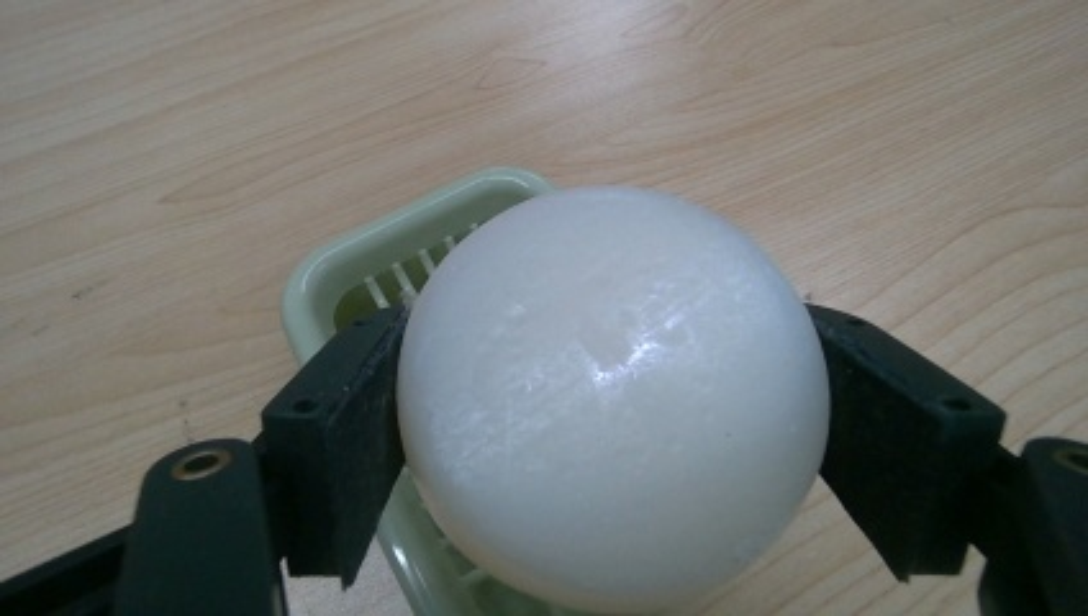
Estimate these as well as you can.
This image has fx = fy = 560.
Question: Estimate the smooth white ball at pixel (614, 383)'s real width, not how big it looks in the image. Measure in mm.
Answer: 59 mm

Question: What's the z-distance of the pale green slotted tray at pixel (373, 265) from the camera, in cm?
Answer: 16.0 cm

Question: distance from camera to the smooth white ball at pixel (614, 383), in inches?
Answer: 2.7 in

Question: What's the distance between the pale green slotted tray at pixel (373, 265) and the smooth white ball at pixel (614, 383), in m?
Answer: 0.110 m

